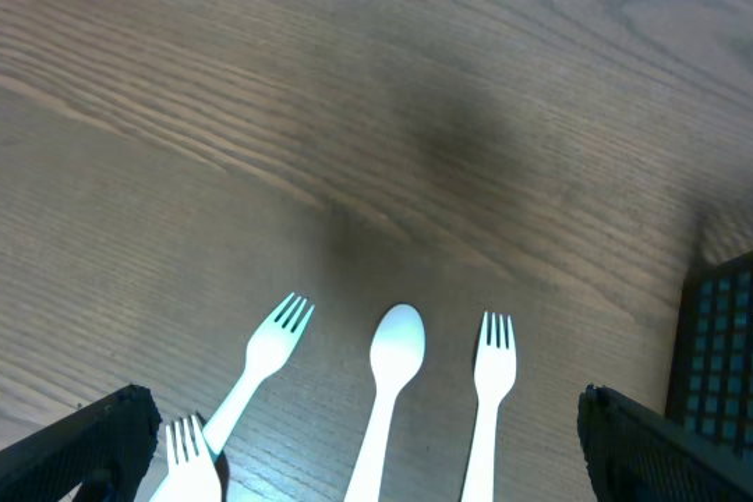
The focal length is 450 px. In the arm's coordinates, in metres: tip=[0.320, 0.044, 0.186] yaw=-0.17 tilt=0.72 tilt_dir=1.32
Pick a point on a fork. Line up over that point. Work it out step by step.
Fork: pixel (194, 452)
Spot straight below the gripper: (339, 386)
Gap right in the picture ≈ -0.084 m
Gap up in the picture ≈ -0.039 m
Picture right, in the arm's axes = (cos(yaw), sin(yaw)) = (cos(-0.17), sin(-0.17)) = (0.986, -0.169)
Picture up, in the arm's axes = (-sin(yaw), cos(yaw)) = (0.169, 0.986)
Move = gap right × picture right + gap up × picture up = -0.084 × (0.986, -0.169) + (-0.039) × (0.169, 0.986) = (-0.089, -0.024) m
Target = tip + move = (0.320, 0.044) + (-0.089, -0.024) = (0.231, 0.020) m
Distance to move = √((-0.089)² + (-0.024)²) = 0.092 m
Lined up already (within 0.02 m)? 0.092 ≥ 0.02, so no
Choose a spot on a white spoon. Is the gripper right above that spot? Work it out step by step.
White spoon: pixel (398, 342)
Spot straight below the gripper: (339, 386)
Gap right in the picture ≈ 0.037 m
Gap up in the picture ≈ 0.028 m
Picture right, in the arm's axes = (cos(yaw), sin(yaw)) = (cos(-0.17), sin(-0.17)) = (0.986, -0.169)
Picture up, in the arm's axes = (-sin(yaw), cos(yaw)) = (0.169, 0.986)
Move = gap right × picture right + gap up × picture up = 0.037 × (0.986, -0.169) + 0.028 × (0.169, 0.986) = (0.041, 0.021) m
Target = tip + move = (0.320, 0.044) + (0.041, 0.021) = (0.361, 0.065) m
Distance to move = √(0.041² + 0.021²) = 0.046 m
Lined up (within 0.02 m)? 0.046 ≥ 0.02, so no
